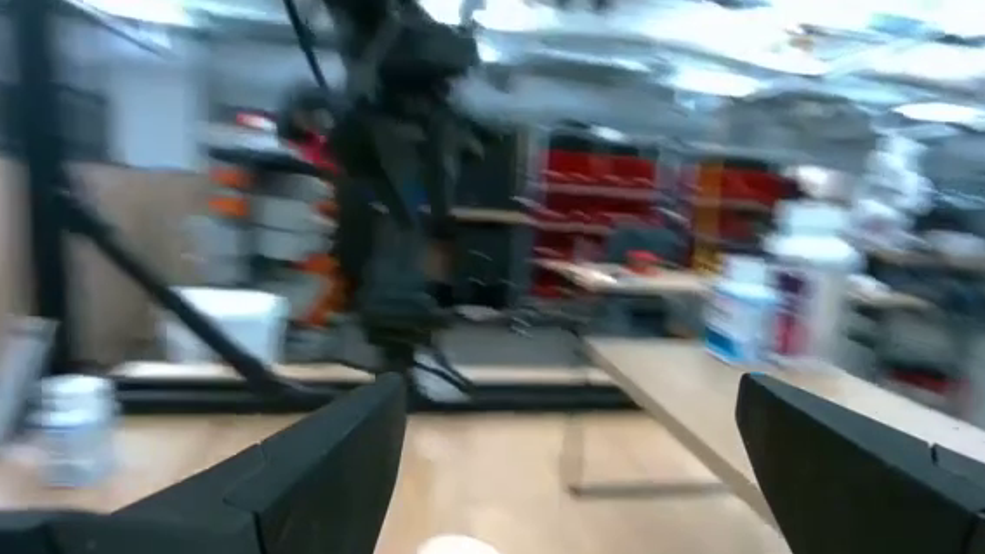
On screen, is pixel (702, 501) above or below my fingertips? below
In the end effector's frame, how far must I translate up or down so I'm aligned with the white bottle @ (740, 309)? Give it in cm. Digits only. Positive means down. +10.3
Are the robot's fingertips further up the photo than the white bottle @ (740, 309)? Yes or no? no
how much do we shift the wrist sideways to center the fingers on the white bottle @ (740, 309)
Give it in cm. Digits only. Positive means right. +15.9
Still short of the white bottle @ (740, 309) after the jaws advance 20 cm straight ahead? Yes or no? yes
